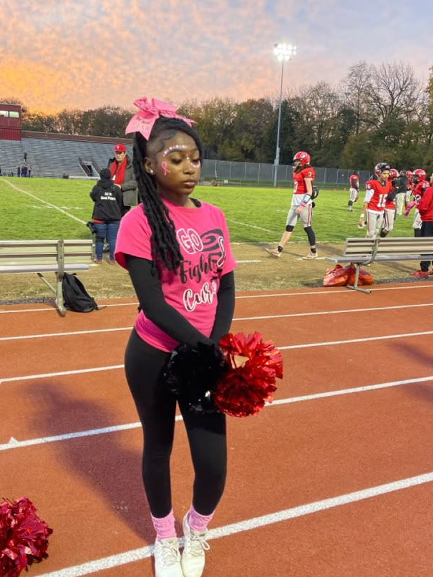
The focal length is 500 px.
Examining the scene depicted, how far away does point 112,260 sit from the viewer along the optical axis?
10.1 m

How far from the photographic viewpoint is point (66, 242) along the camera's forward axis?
675cm

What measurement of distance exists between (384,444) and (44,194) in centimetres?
2595

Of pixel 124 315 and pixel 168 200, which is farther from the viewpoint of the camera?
pixel 124 315

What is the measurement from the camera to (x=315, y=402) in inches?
171

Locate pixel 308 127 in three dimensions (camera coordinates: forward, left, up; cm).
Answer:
(7311, -1346, 2374)

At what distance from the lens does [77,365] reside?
4.90 m

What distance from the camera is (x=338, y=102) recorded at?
7320 centimetres

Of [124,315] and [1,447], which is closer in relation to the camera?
[1,447]

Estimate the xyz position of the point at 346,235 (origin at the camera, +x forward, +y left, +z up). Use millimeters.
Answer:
(16324, -4248, 1751)

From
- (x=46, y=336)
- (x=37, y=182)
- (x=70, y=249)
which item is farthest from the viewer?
(x=37, y=182)

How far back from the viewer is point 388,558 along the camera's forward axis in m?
2.60

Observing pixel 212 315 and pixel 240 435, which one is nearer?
pixel 212 315

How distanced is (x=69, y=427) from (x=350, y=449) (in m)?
2.12

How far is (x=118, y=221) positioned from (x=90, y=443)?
6.22 m

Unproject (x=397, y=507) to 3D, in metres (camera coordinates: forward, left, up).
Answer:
(3.02, -1.10, -1.33)

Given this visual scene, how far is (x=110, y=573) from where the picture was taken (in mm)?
2407

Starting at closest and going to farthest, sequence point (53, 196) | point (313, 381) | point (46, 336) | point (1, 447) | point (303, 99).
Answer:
point (1, 447)
point (313, 381)
point (46, 336)
point (53, 196)
point (303, 99)

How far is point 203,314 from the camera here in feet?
6.93

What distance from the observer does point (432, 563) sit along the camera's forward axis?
2.59m

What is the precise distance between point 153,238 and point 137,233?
0.06m

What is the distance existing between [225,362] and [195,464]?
52 centimetres

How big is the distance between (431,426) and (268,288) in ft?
15.1
